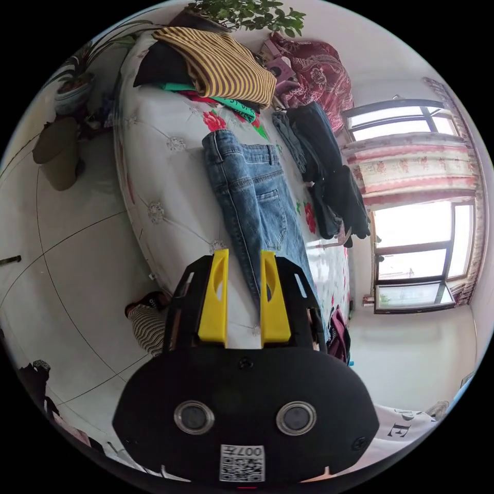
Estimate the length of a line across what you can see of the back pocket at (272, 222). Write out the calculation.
Actual size ≈ 15.5 cm
Edge pixels: (269, 192), (276, 250)
Size in pixels = √((276 − 269)² + (250 − 192)²) = 58 px
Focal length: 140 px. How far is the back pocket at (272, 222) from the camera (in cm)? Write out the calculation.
Depth = focal length × actual size ÷ size in pixels = 140 × 15.5 ÷ 58 = 37.4 cm
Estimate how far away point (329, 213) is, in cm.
66.2
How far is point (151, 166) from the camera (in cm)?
18.4
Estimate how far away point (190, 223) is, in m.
0.227
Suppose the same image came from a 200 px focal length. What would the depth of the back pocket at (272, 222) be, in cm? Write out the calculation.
Depth = focal length × actual size ÷ size in pixels = 200 × 15.5 ÷ 58 = 53.4 cm
